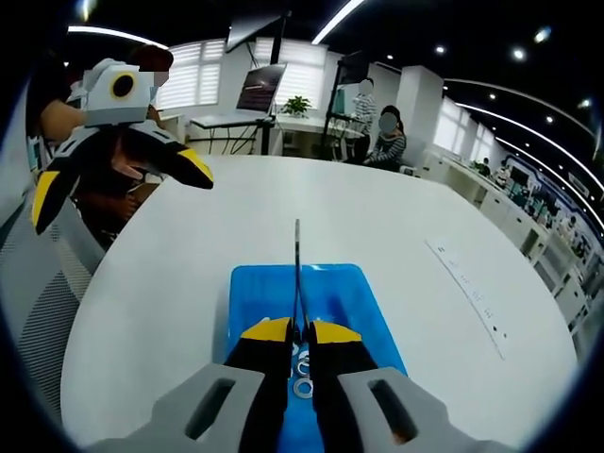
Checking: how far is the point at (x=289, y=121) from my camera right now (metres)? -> It's roughly 1.996 m from the lens.
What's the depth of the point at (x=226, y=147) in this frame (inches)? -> It's about 134.2 in away.
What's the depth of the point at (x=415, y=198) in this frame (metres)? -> Around 0.541 m.
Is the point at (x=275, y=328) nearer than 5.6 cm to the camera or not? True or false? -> false
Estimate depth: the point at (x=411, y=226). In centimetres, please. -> The camera is 39.0 cm from the point at (x=411, y=226).
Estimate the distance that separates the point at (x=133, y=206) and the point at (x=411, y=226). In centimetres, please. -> I'd say 90.9 cm.
